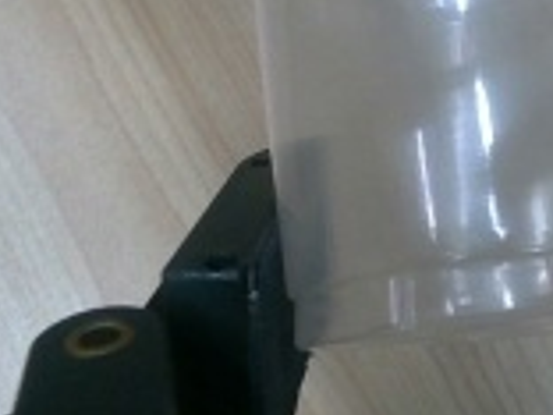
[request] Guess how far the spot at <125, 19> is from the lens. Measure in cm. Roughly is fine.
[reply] approximately 18cm
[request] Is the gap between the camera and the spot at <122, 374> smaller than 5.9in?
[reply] yes
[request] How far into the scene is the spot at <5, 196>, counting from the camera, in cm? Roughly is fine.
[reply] approximately 18cm
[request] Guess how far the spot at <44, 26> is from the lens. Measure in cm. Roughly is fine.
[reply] approximately 18cm
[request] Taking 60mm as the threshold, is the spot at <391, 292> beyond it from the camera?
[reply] yes
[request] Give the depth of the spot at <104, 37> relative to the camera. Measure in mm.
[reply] approximately 182mm
